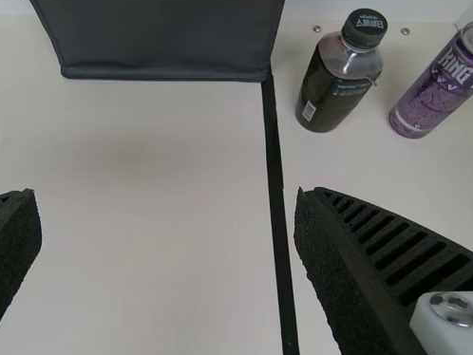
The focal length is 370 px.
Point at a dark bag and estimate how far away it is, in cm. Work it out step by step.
Location: (157, 29)
Edge pixels: (37, 15), (279, 15)
Span in the image = 279 - 37 = 242 px
Real span ~ 29.4 cm
Distance = focal length * real span / span in the image = 370 * 29.4 / 242 = 45.0 cm
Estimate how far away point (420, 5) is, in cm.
57.5
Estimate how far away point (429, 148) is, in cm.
50.2
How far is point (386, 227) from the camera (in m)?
0.087
